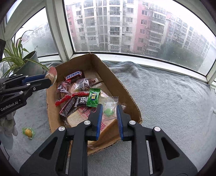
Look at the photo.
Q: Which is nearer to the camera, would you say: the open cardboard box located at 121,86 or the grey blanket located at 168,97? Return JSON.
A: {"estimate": "open cardboard box"}
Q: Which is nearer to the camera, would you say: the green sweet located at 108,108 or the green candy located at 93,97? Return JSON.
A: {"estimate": "green sweet"}
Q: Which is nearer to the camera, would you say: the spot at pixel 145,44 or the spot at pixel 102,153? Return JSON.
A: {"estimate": "spot at pixel 102,153"}
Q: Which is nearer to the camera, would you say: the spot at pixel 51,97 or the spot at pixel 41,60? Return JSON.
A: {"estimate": "spot at pixel 51,97"}
